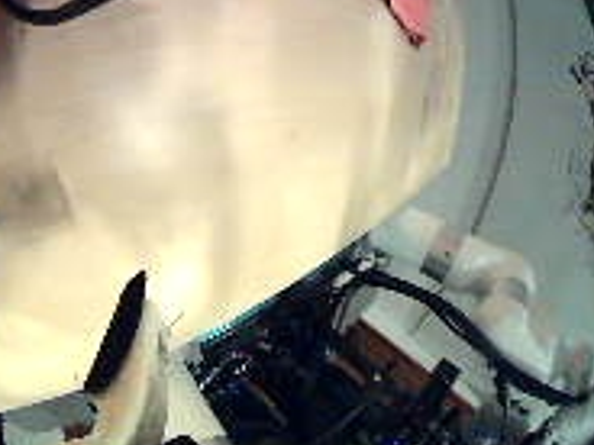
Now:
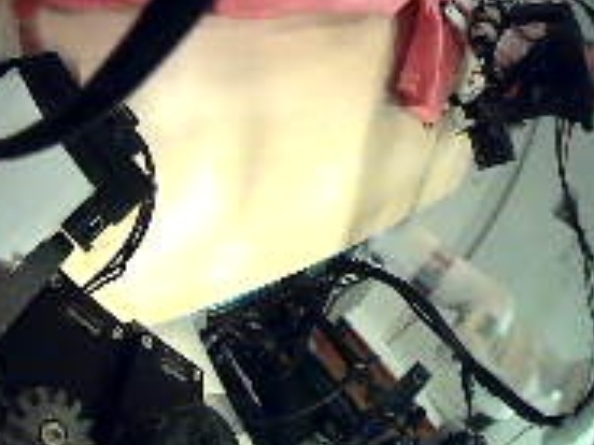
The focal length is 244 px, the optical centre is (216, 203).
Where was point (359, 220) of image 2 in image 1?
[352, 217]
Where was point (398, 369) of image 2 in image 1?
[427, 360]
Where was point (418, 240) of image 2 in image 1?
[418, 227]
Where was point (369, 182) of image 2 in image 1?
[354, 173]
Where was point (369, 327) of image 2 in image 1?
[388, 322]
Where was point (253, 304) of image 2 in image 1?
[258, 323]
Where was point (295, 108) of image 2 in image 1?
[244, 102]
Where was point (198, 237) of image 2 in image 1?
[162, 265]
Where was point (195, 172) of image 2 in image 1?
[139, 193]
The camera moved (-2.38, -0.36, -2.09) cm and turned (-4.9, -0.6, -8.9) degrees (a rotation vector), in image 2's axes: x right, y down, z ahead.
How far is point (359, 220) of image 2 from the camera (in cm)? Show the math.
Same point in image 1: (352, 217)
Lens distortion: too large to triangulate
Depth by eye ≈ 28.2 cm
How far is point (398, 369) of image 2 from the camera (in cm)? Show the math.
Same point in image 1: (427, 360)
Lens distortion: too large to triangulate
Depth by eye ≈ 110.5 cm
